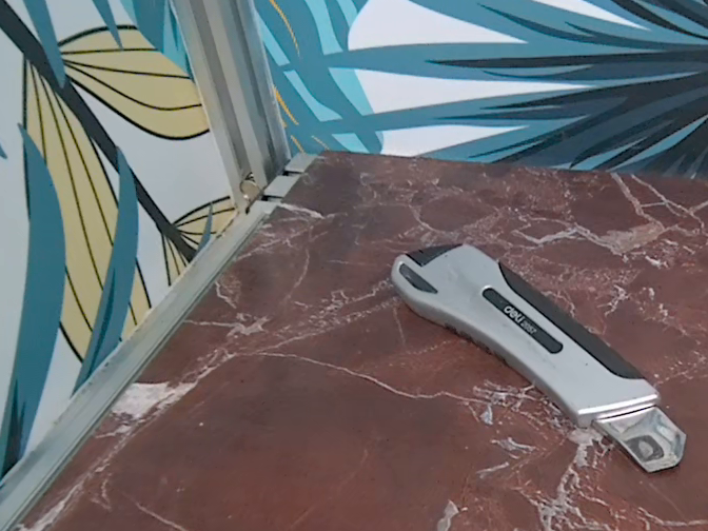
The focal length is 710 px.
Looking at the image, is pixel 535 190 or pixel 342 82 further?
pixel 342 82

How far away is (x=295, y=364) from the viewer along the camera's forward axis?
319 millimetres

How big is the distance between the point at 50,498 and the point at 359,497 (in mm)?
116

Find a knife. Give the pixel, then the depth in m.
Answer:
(531, 342), 0.278 m

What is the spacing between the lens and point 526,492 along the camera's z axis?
239mm

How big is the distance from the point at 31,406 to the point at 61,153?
11.6 centimetres

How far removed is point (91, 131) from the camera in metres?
0.416

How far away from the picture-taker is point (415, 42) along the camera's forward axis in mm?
450

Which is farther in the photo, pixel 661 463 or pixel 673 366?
pixel 673 366

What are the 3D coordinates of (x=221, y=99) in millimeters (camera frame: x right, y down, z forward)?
(-74, -90, 492)

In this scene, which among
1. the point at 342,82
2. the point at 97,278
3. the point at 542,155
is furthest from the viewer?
the point at 342,82

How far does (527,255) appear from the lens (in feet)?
1.163

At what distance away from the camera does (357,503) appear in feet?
0.826

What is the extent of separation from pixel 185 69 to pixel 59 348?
0.178m

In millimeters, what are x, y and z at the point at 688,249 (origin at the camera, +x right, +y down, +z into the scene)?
(168, -9, 336)

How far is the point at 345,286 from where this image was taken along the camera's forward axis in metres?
0.359

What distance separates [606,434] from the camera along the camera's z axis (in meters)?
0.247

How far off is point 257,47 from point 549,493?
34.2 cm
